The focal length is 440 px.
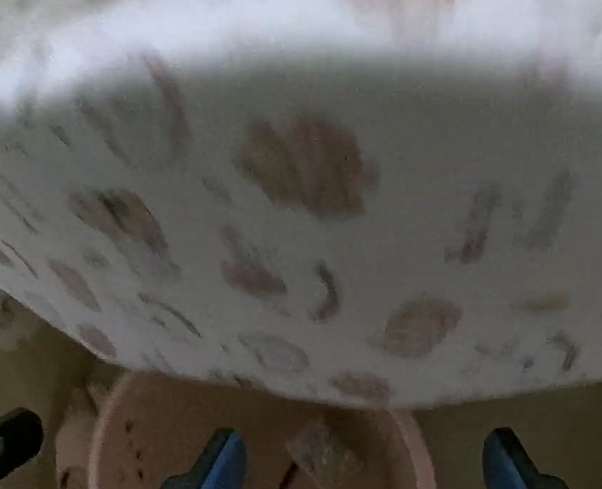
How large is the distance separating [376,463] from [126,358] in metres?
0.270

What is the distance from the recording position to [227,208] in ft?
0.376

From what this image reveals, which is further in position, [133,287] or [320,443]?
[320,443]

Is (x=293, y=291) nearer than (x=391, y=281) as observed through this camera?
No

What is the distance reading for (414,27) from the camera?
69 millimetres

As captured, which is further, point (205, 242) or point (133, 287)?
point (133, 287)

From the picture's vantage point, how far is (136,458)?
0.965 feet

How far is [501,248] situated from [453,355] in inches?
2.72

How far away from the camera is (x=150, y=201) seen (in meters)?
0.121

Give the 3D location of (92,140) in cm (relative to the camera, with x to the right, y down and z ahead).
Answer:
(-5.5, -2.9, 10.4)

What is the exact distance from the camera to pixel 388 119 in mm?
78

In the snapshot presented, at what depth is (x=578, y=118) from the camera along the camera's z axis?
0.206 ft

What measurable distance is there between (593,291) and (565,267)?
16 mm

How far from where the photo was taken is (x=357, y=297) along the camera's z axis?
13.3 cm

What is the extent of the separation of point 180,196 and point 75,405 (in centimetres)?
50.7

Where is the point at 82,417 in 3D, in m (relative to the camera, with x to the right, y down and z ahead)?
(-0.284, 0.200, 0.467)

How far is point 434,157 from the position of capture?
8.1cm

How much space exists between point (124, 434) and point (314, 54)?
0.306 meters

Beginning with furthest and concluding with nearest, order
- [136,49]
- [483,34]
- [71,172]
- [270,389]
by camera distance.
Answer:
1. [270,389]
2. [71,172]
3. [136,49]
4. [483,34]

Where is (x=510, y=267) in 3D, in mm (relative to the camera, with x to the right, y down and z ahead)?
(53, 5, 101)

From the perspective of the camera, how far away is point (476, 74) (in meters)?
0.066

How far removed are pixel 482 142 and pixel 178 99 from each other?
62 millimetres

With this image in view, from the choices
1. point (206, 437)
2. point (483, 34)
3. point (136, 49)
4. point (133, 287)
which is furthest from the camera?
point (206, 437)
